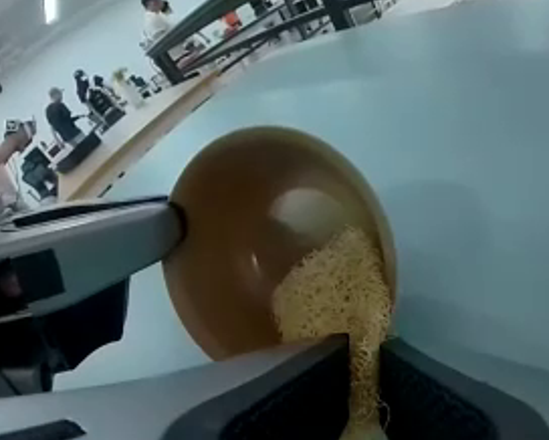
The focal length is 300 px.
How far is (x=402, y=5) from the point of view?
10.255 ft

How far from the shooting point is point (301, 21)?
942 mm

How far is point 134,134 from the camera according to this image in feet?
3.731

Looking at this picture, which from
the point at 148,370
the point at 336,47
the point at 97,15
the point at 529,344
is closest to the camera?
the point at 529,344

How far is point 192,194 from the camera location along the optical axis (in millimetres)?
146

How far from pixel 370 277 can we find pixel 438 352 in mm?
53

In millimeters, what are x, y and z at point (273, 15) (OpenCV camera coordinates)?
(-105, -1987, 2653)

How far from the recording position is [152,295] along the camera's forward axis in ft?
0.944

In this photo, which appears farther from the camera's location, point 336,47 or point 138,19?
point 138,19

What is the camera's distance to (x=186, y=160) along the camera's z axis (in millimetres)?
491

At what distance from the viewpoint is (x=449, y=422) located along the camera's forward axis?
61 millimetres

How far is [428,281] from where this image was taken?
14.4 centimetres

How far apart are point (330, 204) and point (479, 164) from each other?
0.390 feet

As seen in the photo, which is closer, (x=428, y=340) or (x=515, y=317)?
(x=515, y=317)

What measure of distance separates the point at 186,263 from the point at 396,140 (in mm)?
189

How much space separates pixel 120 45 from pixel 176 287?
6136 millimetres

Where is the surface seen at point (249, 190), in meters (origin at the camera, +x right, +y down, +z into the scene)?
(-0.012, -0.013, 0.144)

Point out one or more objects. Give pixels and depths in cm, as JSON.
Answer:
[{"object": "brown bowl", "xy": [239, 233], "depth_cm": 15.2}]
